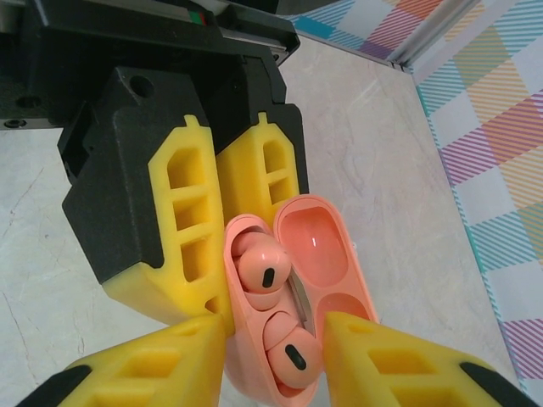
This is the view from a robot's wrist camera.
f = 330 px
(1) Could you work out the distance between point column 36, row 34 and point column 473, row 215, in centimetres? Digits only.
Solution: 71.7
(2) Could you work out the distance between point column 290, row 91 and point column 377, row 99, in centimetres? Digits only.
Solution: 20.9
(3) Could you work out the distance between point column 515, row 231 and point column 110, row 164, in centimetres? Digits only.
Solution: 67.5
(4) 100 cm — is point column 290, row 91 closer than that to the camera? (yes/no)
Solution: yes
(5) Please tell me the depth of point column 36, row 34 as seen from the camera. I need it in centimetres. Digits only.
Solution: 6.6
(6) What is the distance between the camera and point column 110, row 164, in centimetres? Digits only.
Solution: 7.6
